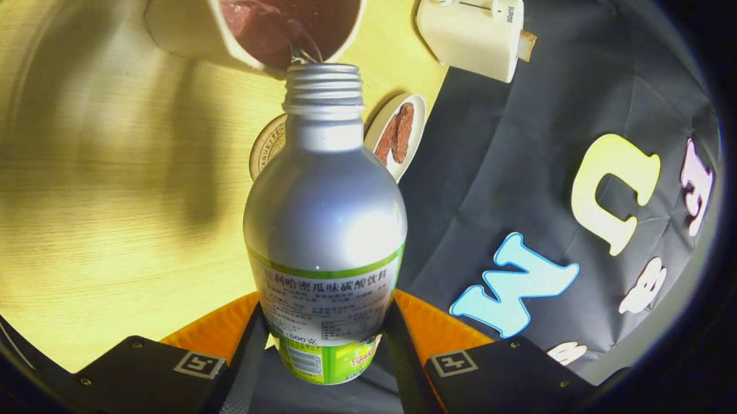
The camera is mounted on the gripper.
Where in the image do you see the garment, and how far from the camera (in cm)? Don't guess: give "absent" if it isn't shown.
absent
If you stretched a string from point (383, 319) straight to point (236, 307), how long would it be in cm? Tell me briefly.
Measured point to point, point (383, 319) and point (236, 307) are 7.2 centimeters apart.
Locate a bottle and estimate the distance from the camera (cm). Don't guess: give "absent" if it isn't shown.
(325, 224), 7.7 centimeters
